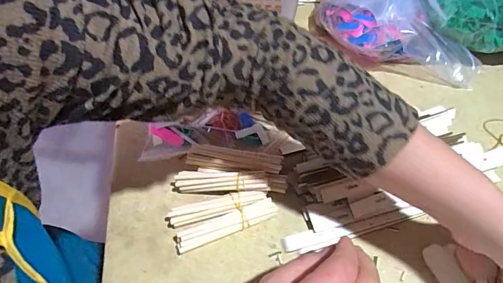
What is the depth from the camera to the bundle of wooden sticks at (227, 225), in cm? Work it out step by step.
Edge pixels: (173, 238), (272, 199)
Physical size parallel to the image plane ≈ 11.1 cm
Size in pixels = √((272 − 173)² + (238 − 199)²) = 106 px
Focal length ≈ 360 px
Depth = focal length × physical size / size in pixels = 360 × 11.1 / 106 = 37.7 cm
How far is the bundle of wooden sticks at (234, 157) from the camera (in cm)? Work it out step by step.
Edge pixels: (186, 153), (282, 167)
Physical size parallel to the image plane ≈ 10.8 cm
Size in pixels = √((282 − 186)² + (167 − 153)²) = 97 px
Depth = focal length × physical size / size in pixels = 360 × 10.8 / 97 = 40.1 cm
